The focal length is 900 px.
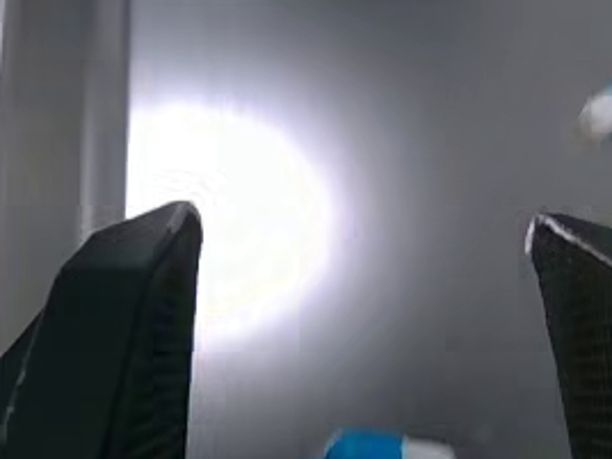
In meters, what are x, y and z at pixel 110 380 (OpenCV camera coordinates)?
(-0.015, 0.011, 0.067)

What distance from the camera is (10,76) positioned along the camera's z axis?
0.476ft

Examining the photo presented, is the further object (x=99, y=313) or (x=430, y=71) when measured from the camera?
(x=430, y=71)

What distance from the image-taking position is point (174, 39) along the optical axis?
17.5 centimetres

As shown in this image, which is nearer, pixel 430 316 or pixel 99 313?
pixel 99 313

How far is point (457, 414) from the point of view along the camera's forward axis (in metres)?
0.16

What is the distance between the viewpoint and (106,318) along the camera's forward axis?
0.241ft

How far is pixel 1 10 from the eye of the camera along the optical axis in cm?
14.7

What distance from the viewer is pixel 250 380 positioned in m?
0.15

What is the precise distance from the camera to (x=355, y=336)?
0.519 ft

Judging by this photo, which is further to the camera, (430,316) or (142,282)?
(430,316)

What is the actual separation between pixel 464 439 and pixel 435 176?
50 mm

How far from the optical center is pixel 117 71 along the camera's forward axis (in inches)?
6.62

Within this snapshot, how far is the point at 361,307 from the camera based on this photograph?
6.31 inches

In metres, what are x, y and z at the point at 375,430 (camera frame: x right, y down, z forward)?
(0.012, 0.034, 0.152)

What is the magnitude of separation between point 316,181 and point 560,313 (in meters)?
0.08

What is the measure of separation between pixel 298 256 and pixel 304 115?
0.097 ft

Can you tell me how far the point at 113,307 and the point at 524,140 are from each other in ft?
0.41

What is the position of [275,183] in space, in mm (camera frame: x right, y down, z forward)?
(-6, -9, 167)

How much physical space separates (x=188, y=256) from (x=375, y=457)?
0.192ft

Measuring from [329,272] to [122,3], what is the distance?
2.68 inches
